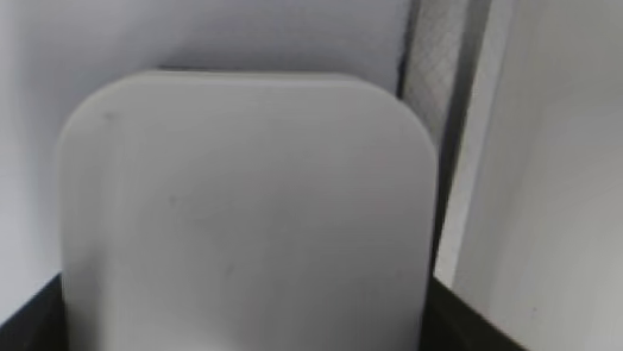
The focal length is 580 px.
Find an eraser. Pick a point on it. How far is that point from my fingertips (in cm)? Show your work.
Where the fingertips would meet: at (239, 302), depth ≈ 12.1 cm
Eraser: at (243, 275), depth ≈ 10.3 cm
Forward = object depth - fingertip depth = 10.3 - 12.1 = -1.8 cm
Right of the fingertips ≈ 0.1 cm
Down from the fingertips ≈ -0.9 cm
Straight-line distance = sqrt(forward^2 + right^2 + down^2) = sqrt((-1.8)^2 + 0.1^2 + (-0.9)^2) = 2.0 cm
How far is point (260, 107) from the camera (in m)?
0.097
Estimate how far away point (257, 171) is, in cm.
10.0
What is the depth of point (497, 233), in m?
0.135
